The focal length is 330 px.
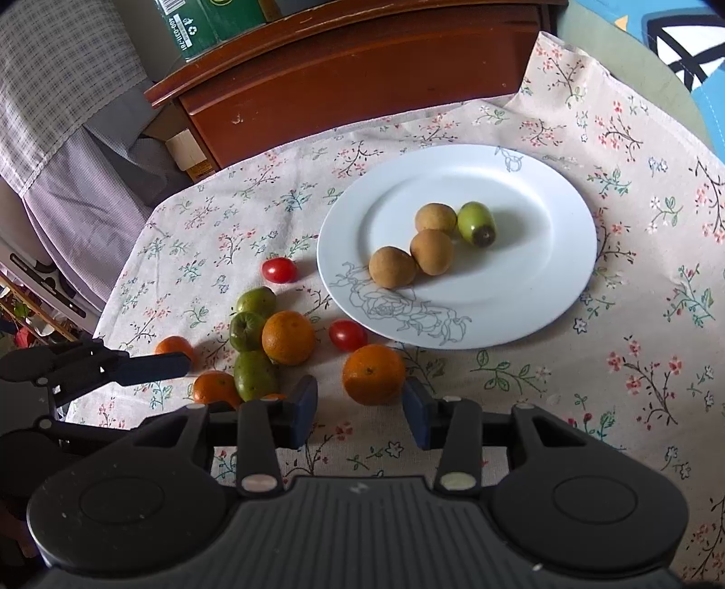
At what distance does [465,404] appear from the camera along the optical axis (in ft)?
0.296

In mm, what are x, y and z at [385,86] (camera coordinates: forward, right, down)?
(321, 32, -245)

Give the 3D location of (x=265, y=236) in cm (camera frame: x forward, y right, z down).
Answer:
(30.2, -8.6, -6.4)

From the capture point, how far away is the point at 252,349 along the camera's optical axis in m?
0.211

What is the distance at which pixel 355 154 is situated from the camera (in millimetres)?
331

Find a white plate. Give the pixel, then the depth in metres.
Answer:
(543, 271), 0.192 metres

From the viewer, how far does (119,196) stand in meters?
0.476

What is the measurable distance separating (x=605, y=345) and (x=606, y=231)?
0.328ft

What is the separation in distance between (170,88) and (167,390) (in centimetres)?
33.8

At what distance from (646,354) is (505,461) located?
0.110 metres

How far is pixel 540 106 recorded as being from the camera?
287 millimetres

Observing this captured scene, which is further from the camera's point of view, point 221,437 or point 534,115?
point 534,115

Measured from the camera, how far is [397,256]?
0.207 m

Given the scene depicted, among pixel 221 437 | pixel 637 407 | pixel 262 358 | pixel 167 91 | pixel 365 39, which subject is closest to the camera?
pixel 221 437

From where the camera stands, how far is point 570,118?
0.261 metres

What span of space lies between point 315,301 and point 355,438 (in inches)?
4.20

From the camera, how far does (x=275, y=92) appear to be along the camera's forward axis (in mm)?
325

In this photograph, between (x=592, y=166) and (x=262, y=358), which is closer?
(x=262, y=358)
